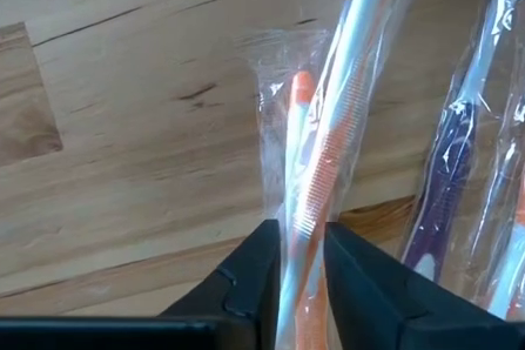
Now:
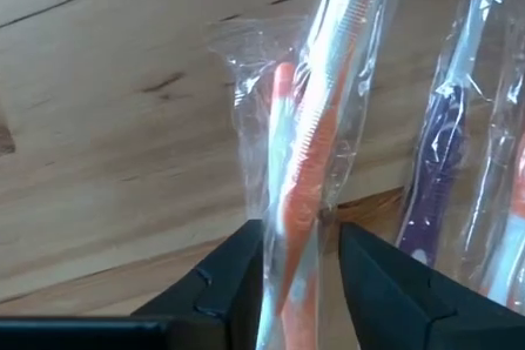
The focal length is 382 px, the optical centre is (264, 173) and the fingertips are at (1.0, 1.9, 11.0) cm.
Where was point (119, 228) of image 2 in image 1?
[150, 223]
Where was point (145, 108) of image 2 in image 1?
[179, 114]
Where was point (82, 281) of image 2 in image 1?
[116, 270]
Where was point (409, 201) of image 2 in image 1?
[420, 208]
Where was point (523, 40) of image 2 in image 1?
out of view
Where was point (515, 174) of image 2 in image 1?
[520, 186]
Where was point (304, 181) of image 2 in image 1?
[321, 185]
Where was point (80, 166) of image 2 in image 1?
[118, 164]
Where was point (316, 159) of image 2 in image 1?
[333, 165]
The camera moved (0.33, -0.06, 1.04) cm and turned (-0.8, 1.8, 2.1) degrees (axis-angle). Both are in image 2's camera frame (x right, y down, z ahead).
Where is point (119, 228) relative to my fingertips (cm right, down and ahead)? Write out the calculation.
Match in image 1: (150, 223)
Lens distortion: small
With the camera's turn undone = (150, 223) rotated by (0.8, -1.8, -2.1) degrees = (139, 222)
Disparity in x = 139 - 119 = 20 px
Pixels from centre = 139 - 264 = -125 px
Depth = (focal length * move right - pixels from centre * move ahead) / disparity = (382 * 0.33 - (-125) * 1.04) / 20 = (126.06 - (-130)) / 20 = 256.06 / 20 = 12.8 cm
Right of the camera = (x - centre x) * depth / focal length = (119 - 264) * 12.8 / 382 = -4.9 cm
Down from the camera = (y - centre y) * depth / focal length = (228 - 173) * 12.8 / 382 = 1.8 cm
Offset = (right, down, depth) - fingertips = (-4.9, 1.8, 12.8) - (1.0, 1.9, 11.0) = (-5.9, -0.1, 1.8) cm
If I closed now, would that point be between the fingertips? no
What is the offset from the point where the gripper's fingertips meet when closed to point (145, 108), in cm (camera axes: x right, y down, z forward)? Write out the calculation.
Match in image 1: (179, 114)
Lens distortion: small
With the camera's turn undone = (179, 114) rotated by (0.8, -1.8, -2.1) degrees = (164, 111)
Disparity in x = 164 - 145 = 19 px
Pixels from centre = 164 - 264 = -100 px
Depth = (focal length * move right - pixels from centre * move ahead) / disparity = (382 * 0.33 - (-100) * 1.04) / 19 = (126.06 - (-104)) / 19 = 230.06 / 19 = 12.1 cm
Right of the camera = (x - centre x) * depth / focal length = (145 - 264) * 12.1 / 382 = -3.8 cm
Down from the camera = (y - centre y) * depth / focal length = (108 - 173) * 12.1 / 382 = -2.1 cm
Offset = (right, down, depth) - fingertips = (-3.8, -2.1, 12.1) - (1.0, 1.9, 11.0) = (-4.8, -4.0, 1.1) cm
If I closed now, would that point be between the fingertips? no
